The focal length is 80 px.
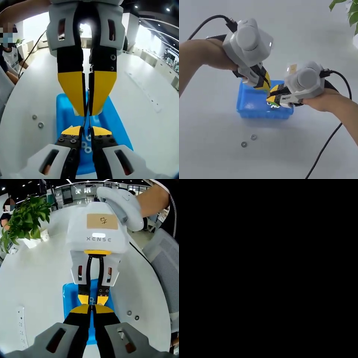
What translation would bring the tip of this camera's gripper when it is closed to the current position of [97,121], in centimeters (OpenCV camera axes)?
(2.0, 1.5, 6.1)

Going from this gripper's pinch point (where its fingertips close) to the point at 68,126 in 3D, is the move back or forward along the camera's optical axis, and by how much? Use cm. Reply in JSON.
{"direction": "forward", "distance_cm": 4.1}

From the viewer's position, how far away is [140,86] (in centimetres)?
32.6

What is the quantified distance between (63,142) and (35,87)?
267mm

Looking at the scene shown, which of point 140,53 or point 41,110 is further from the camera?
point 140,53

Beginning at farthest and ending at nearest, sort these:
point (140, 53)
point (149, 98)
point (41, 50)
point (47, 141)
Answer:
point (41, 50), point (140, 53), point (149, 98), point (47, 141)

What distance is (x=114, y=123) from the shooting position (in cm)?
15.1

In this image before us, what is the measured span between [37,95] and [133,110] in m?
0.320

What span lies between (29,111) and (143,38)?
476.8cm

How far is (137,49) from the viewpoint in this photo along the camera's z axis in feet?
8.041

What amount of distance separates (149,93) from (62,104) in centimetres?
37.1

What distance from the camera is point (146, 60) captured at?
2.282 meters

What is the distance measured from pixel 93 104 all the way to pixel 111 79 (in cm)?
2.8

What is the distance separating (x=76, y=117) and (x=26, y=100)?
0.599 ft

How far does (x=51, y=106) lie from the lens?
20.2 cm

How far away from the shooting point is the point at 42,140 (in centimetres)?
12.9

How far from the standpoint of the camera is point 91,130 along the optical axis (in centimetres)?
9.3

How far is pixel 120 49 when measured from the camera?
64mm

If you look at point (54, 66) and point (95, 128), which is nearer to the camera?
point (95, 128)

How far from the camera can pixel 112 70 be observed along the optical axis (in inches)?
2.58

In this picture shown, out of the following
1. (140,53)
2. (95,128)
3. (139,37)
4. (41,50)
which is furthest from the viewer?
(41,50)

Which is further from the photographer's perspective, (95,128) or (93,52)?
(95,128)

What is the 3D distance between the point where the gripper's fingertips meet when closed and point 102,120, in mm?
71

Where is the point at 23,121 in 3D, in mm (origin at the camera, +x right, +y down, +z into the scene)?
(-179, 87, 147)

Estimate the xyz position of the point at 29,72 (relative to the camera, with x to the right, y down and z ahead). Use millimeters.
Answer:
(-313, -90, 320)

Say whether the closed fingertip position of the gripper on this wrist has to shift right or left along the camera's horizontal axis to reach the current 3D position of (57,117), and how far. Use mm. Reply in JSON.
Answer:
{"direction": "left", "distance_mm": 60}

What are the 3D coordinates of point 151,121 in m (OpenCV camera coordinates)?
(0.210, 0.106, 0.190)
